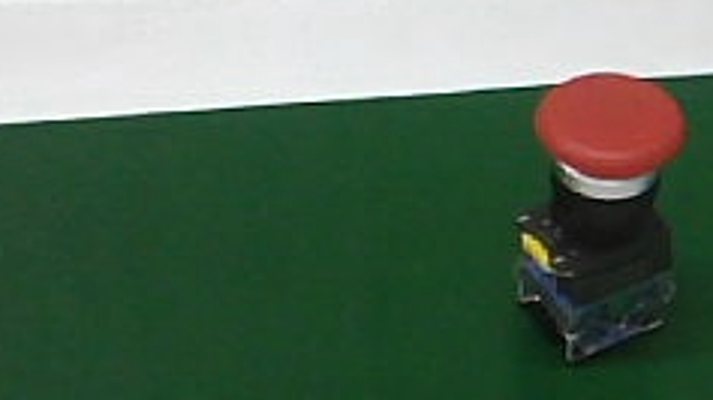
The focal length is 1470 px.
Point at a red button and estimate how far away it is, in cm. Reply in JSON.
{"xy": [612, 124], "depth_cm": 37.2}
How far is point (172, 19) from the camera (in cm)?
62.5
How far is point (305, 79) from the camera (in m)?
0.602
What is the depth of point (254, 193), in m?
0.454
